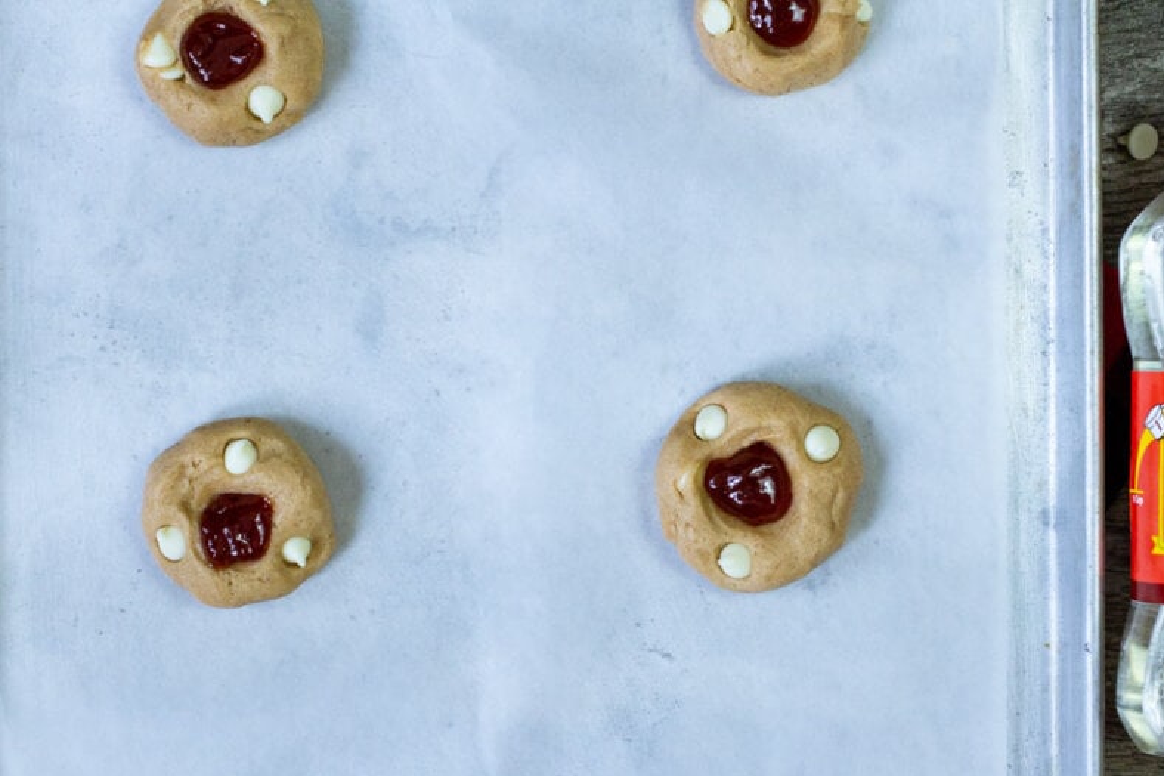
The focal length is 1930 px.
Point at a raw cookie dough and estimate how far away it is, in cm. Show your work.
Position in the image: (757, 485)
Endpoints: (695, 569), (817, 404)
Apparent size = √((817 - 695)² + (569 - 404)²) = 205 px
True size ≈ 6.2 cm
Distance from the camera = focal length × true size / apparent size = 1930 × 6.2 / 205 = 58.4 cm
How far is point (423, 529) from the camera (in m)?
0.597
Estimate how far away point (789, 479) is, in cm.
59.2
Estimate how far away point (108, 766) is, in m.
0.591
